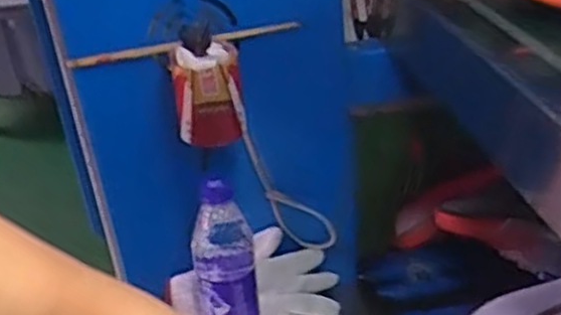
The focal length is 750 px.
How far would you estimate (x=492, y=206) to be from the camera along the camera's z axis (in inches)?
35.82

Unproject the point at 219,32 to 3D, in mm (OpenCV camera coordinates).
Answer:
(-60, -125, 769)

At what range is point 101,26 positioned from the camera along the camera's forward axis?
1056 mm

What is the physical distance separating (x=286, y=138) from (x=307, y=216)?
0.118 m

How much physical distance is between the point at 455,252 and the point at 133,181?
1.418 feet

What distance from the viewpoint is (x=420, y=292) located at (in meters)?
0.956

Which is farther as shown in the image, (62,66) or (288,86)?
(288,86)

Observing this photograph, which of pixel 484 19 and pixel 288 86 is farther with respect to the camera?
pixel 288 86

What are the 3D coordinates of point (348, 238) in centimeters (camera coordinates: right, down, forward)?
(9.1, 10.7, 98.7)

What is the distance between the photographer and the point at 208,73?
71.9cm

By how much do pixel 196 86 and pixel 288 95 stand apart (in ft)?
0.682

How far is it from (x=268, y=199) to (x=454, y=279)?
28.0cm

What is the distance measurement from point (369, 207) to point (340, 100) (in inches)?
7.16

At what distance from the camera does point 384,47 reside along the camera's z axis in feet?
2.631

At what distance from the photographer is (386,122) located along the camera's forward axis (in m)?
0.883

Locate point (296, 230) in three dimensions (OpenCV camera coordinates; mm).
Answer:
(19, 87, 878)

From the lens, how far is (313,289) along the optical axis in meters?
0.870

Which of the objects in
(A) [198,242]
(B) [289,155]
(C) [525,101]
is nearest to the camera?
(C) [525,101]

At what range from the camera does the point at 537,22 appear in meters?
0.584

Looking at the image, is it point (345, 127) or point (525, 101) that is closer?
point (525, 101)

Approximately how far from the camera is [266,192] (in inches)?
33.49

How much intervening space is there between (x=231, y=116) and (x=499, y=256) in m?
0.419

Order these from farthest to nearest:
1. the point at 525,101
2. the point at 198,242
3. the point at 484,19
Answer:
the point at 198,242 → the point at 484,19 → the point at 525,101
